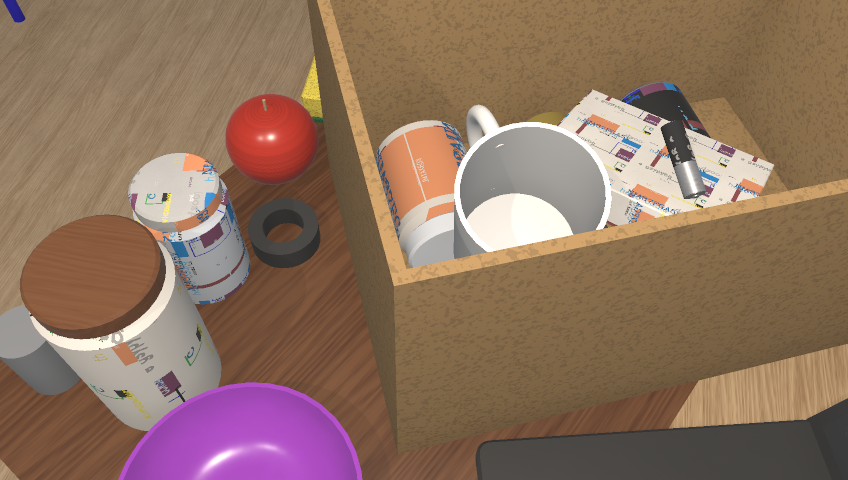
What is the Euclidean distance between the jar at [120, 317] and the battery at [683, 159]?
34.6 cm.

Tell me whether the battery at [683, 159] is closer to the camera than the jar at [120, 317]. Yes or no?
No.

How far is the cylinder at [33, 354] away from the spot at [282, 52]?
146.3 cm.

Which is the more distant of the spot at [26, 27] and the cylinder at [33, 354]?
The spot at [26, 27].

